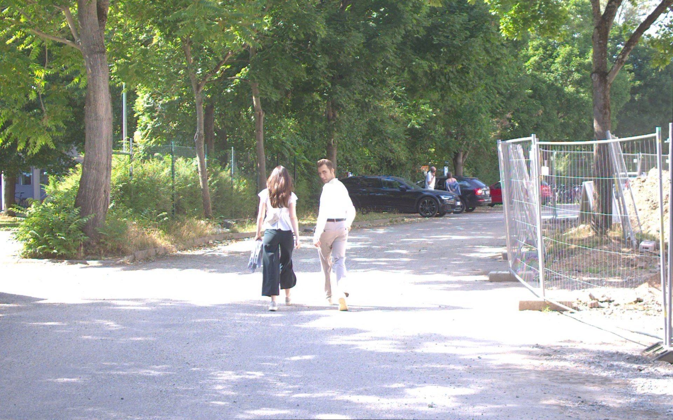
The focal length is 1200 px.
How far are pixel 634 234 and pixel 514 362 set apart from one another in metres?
11.8

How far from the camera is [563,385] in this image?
363 inches

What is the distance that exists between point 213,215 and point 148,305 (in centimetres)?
1281

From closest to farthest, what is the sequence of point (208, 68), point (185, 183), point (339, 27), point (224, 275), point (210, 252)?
point (224, 275)
point (210, 252)
point (185, 183)
point (208, 68)
point (339, 27)

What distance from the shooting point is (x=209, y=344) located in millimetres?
11153

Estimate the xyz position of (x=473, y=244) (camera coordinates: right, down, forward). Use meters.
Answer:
(2.83, 0.78, 24.35)

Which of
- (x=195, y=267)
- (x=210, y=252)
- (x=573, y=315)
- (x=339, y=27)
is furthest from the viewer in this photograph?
(x=339, y=27)

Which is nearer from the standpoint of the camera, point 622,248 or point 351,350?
point 351,350

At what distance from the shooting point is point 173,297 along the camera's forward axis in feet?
50.0

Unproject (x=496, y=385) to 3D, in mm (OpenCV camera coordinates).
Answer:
(1228, 1353, 9100)

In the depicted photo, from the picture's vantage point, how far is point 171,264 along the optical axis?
20.3m

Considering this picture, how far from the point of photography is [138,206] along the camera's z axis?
23.8 meters

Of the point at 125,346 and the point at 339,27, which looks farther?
the point at 339,27

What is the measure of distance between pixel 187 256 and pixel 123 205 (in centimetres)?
220

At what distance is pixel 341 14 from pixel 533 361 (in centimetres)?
2216

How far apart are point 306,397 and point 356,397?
14.3 inches

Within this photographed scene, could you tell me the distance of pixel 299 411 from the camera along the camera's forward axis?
8.12 metres

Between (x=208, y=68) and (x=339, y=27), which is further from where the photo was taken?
(x=339, y=27)

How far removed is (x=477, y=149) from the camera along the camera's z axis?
5917 cm

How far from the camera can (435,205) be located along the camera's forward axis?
138 ft

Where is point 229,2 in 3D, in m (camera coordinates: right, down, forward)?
(-1.81, -3.50, 20.84)

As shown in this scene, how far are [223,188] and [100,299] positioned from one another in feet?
50.5

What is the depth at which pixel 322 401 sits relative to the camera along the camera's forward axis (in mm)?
8498
